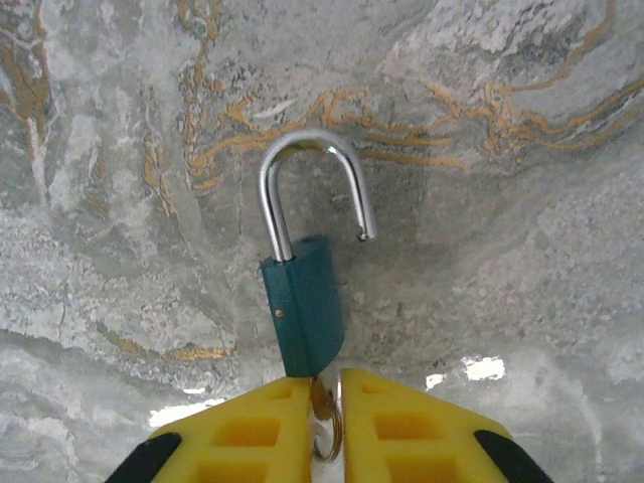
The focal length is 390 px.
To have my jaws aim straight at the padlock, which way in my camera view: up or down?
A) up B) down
A
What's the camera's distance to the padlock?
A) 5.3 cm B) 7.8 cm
B
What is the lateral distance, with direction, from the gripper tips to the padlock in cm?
left 0.6 cm
